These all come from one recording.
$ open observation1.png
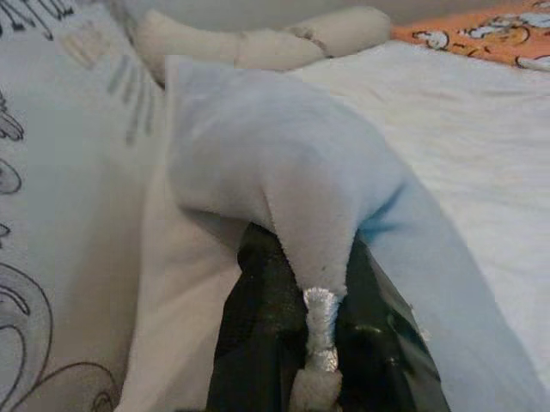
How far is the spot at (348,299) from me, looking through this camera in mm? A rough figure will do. 61
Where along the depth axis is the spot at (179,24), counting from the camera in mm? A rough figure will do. 922
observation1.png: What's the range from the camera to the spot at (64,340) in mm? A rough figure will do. 178
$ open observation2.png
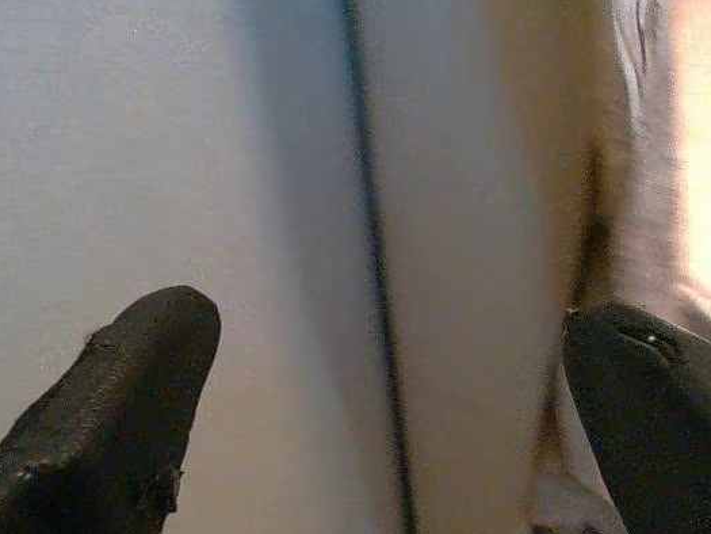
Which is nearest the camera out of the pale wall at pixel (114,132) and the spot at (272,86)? pale wall at pixel (114,132)
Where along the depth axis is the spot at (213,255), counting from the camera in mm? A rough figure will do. 293
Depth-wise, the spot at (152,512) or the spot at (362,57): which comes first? spot at (152,512)
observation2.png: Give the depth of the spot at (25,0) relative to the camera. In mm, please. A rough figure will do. 186
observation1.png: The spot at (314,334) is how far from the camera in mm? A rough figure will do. 60
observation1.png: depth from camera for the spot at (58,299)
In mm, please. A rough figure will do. 185
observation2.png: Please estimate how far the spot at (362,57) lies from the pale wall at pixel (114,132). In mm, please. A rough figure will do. 205
